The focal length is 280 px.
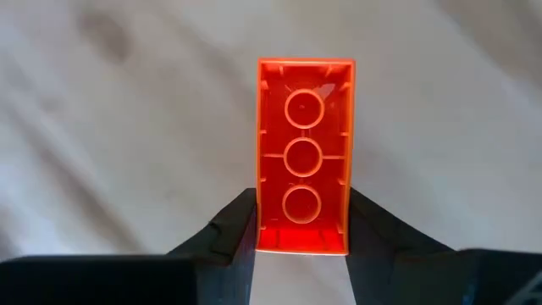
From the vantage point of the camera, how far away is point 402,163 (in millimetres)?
126

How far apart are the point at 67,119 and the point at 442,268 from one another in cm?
17.3

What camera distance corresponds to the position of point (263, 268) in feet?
0.452

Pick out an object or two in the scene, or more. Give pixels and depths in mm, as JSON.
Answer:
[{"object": "orange block", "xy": [304, 157], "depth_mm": 92}]

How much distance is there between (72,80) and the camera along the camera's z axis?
0.466 feet

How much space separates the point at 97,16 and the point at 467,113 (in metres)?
0.184

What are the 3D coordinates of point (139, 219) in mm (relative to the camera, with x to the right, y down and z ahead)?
(-70, 34, 144)

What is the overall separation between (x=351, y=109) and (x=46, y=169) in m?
0.162

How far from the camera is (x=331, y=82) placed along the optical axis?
0.306 feet

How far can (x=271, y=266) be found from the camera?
0.450 feet

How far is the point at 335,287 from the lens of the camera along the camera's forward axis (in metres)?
0.134

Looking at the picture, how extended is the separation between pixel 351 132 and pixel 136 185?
0.113 meters

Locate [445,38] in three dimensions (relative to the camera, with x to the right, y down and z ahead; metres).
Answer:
(0.076, -0.051, 0.119)

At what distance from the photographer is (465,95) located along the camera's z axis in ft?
0.395

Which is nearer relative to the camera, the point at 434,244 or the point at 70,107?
the point at 434,244

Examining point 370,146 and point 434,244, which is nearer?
point 434,244

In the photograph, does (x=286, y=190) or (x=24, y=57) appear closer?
(x=286, y=190)

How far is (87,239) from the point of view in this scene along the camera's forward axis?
14.8cm
